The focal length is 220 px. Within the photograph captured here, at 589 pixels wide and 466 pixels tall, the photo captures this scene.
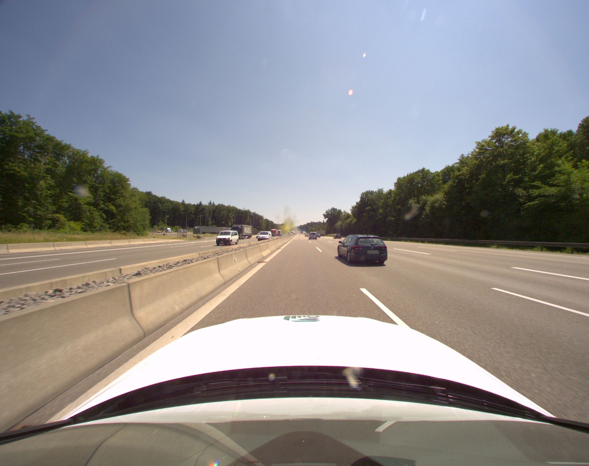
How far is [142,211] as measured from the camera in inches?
2649

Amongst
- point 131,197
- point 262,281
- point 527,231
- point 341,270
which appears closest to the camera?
point 262,281

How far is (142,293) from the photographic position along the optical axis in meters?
3.52

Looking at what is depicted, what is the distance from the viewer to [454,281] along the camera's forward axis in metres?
6.87

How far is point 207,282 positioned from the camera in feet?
19.0

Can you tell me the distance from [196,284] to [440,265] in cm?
1045

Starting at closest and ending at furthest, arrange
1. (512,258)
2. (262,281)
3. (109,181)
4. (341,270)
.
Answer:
(262,281) → (341,270) → (512,258) → (109,181)

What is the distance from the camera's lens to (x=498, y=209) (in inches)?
1065

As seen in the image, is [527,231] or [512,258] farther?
[527,231]

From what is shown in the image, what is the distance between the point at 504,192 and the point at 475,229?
7760 mm

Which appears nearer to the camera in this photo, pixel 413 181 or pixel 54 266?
pixel 54 266

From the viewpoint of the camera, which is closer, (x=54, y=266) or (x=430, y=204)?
(x=54, y=266)

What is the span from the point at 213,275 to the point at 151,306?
8.39 ft

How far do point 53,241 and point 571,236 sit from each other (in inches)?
2126

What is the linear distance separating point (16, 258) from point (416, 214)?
53325mm

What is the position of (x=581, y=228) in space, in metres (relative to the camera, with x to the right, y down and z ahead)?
(25.24, -0.26, 19.64)

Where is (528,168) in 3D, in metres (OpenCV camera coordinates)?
(28.66, -7.82, 27.44)

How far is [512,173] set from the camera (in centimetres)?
2445

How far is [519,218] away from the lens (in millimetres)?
23766

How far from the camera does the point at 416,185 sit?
157ft

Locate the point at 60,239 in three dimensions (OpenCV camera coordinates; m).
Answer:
(-28.91, 0.97, 26.70)

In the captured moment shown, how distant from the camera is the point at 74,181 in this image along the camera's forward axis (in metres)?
55.1

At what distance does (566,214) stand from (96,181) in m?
93.9
